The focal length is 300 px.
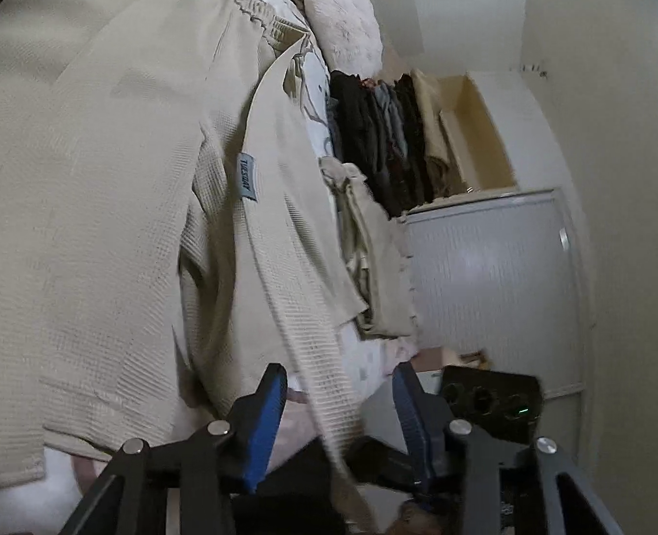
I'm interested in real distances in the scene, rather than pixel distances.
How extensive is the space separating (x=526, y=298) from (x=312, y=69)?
122.6 cm

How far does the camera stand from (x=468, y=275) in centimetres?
124.4

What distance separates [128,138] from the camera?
0.137 m

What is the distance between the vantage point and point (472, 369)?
19.1 cm

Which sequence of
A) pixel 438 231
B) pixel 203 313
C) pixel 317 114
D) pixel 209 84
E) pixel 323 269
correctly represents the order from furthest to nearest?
pixel 438 231 > pixel 317 114 > pixel 323 269 > pixel 209 84 > pixel 203 313

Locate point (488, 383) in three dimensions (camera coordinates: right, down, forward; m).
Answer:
(0.111, 0.079, 0.175)

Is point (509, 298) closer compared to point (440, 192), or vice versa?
point (440, 192)

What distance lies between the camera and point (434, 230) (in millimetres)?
1331

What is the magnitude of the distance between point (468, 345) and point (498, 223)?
1.911 feet

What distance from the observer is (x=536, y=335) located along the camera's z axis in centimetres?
108.0

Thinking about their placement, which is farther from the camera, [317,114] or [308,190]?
[317,114]

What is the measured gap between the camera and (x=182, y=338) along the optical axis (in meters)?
0.152

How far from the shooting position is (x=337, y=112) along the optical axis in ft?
2.000

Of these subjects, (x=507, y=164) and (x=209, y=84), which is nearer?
(x=209, y=84)

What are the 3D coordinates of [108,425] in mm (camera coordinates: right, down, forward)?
(-99, 66, 91)

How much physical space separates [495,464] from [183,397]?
15.1 centimetres

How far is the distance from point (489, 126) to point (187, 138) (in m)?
1.633

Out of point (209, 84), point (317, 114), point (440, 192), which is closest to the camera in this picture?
point (209, 84)

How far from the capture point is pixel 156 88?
6.25 inches

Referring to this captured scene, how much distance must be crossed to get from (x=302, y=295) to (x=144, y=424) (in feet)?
0.340

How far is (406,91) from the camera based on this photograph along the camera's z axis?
0.573 metres

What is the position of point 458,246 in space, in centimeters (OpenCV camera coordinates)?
(59.2, -10.3, 128.0)
